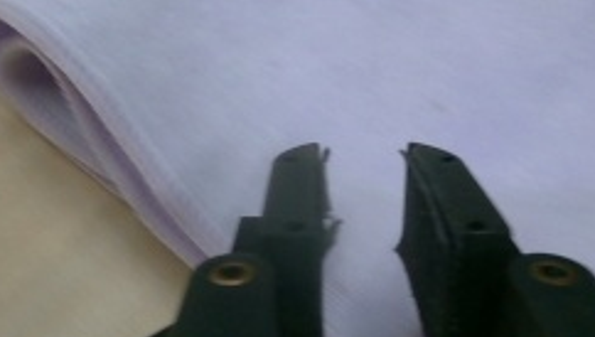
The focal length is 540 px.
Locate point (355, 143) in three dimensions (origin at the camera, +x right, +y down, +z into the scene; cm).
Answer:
(1.8, -0.8, 16.8)

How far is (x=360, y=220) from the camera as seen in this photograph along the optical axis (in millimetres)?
145

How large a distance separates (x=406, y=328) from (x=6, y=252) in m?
0.10

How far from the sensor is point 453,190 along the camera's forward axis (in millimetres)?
89

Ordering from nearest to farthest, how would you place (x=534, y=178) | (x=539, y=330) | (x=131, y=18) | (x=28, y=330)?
(x=539, y=330) → (x=28, y=330) → (x=131, y=18) → (x=534, y=178)

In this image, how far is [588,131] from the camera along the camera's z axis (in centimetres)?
20.1

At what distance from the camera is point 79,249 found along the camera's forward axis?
5.63 inches

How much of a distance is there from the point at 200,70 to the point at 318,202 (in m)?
0.09

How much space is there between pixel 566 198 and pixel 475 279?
12.1 centimetres

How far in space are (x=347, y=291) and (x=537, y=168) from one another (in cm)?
10.0

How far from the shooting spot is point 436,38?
21.1 centimetres

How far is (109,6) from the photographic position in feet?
0.49

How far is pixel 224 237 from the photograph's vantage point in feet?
0.38

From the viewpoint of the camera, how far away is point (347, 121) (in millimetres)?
172

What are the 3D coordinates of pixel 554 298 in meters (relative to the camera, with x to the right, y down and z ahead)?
(0.031, 0.016, 0.065)

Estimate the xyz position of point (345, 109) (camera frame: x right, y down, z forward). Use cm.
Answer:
(1.6, -2.0, 17.6)

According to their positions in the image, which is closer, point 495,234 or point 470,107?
point 495,234

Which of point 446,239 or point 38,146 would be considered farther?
point 38,146

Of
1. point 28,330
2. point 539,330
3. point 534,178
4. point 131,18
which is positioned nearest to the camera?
point 539,330

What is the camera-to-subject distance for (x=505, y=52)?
217 mm

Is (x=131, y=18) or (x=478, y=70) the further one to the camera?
(x=478, y=70)

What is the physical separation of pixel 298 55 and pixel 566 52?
127 mm
